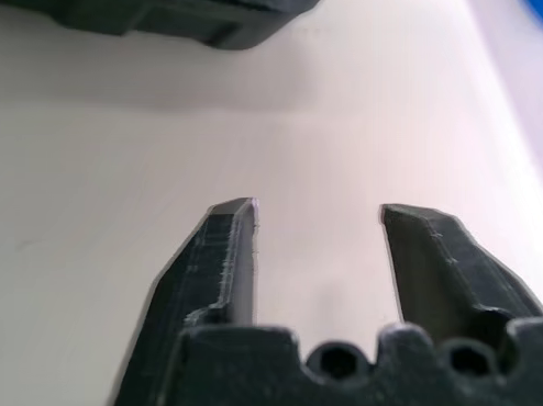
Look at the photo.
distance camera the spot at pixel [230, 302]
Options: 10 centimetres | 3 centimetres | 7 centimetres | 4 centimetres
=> 7 centimetres
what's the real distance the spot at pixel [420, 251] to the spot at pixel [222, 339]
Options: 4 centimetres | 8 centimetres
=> 4 centimetres
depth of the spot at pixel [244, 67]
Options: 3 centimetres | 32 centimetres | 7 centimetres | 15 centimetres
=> 15 centimetres
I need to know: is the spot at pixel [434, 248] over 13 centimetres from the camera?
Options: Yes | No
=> No
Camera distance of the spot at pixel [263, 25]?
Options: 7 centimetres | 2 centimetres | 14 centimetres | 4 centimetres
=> 14 centimetres
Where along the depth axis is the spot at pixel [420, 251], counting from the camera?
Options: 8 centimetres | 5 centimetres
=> 8 centimetres
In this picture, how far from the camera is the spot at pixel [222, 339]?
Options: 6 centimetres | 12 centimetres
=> 6 centimetres
